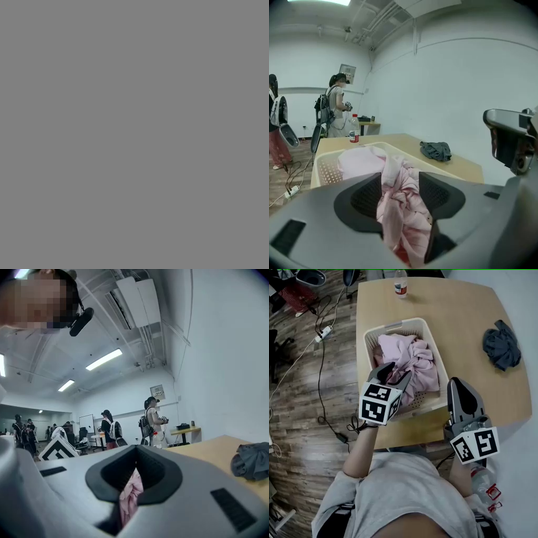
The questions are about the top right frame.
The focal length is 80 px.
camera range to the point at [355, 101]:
86.8 inches
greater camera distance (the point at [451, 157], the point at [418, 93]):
the point at [418, 93]
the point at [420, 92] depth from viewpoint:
40.2 inches
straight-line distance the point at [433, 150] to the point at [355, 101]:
105.7 inches
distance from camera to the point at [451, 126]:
30.9 inches
